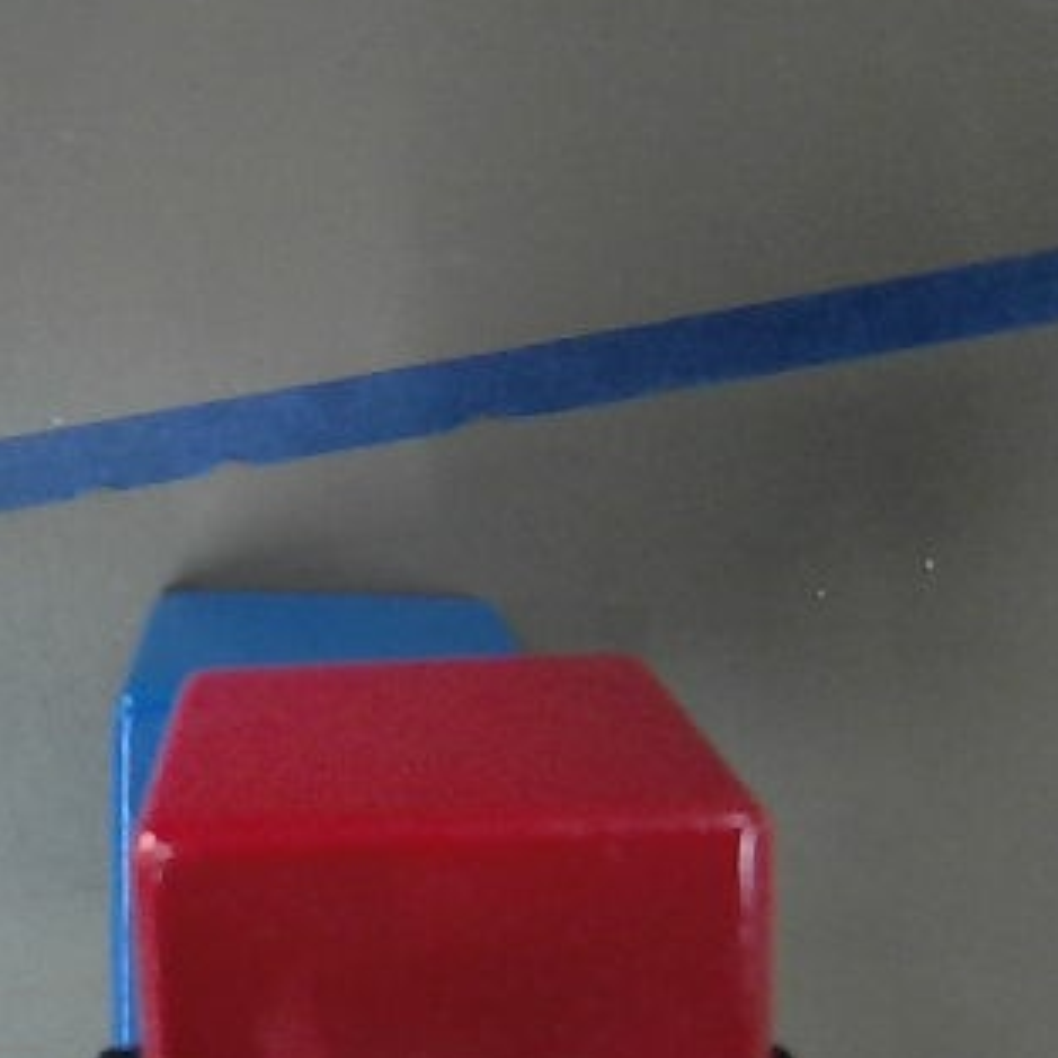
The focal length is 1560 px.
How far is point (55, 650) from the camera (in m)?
0.223
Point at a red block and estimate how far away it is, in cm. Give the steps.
Position in the image: (458, 894)
Opposite edges: (147, 1028), (768, 1001)
Size in pixels = sqrt((768 - 147)^2 + (1028 - 1001)^2) = 622 px
Physical size ≈ 4.9 cm
Distance from the camera = focal length * physical size / size in pixels = 1560 * 4.9 / 622 = 12.3 cm
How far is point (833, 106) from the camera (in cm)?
21.0
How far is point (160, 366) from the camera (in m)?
0.215
